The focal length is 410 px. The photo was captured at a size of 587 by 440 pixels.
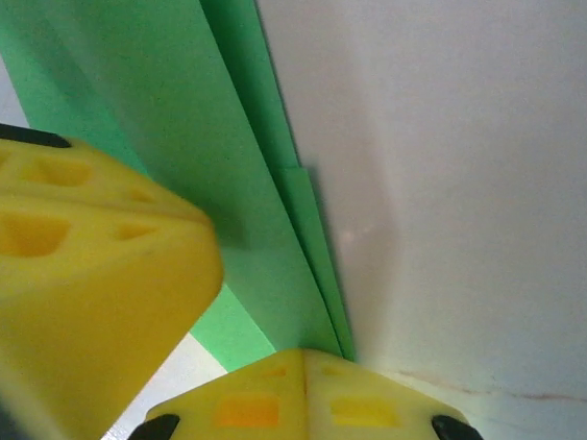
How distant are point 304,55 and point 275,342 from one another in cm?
6.0

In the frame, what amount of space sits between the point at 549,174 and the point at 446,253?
0.060 ft

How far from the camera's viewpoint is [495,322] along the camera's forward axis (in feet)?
0.199

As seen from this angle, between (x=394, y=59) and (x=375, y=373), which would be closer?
(x=394, y=59)

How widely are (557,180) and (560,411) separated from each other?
0.036 m

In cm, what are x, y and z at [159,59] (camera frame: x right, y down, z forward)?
(-2.4, -2.8, 7.2)

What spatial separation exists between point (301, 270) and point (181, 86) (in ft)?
0.129

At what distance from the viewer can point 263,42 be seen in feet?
0.213

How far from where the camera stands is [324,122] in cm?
6.5

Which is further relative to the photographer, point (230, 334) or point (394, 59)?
point (230, 334)

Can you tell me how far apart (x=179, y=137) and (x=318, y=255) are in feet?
0.114

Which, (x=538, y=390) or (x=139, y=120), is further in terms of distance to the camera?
(x=139, y=120)

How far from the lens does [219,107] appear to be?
0.229 feet

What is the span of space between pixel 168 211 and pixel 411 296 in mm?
44

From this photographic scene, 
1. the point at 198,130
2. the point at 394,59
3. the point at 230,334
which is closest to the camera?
the point at 394,59

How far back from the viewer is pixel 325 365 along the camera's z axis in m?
0.082

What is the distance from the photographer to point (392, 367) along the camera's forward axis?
0.077 m

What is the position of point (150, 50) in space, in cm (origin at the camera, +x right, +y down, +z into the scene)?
(-2.5, -3.0, 7.3)

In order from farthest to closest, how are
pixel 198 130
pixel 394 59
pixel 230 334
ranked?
pixel 230 334
pixel 198 130
pixel 394 59

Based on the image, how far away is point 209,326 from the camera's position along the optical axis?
111mm

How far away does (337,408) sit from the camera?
7.0cm

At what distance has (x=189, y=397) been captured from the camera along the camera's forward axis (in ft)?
0.227

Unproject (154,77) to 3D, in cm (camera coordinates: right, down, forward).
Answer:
(-2.5, -2.6, 7.5)
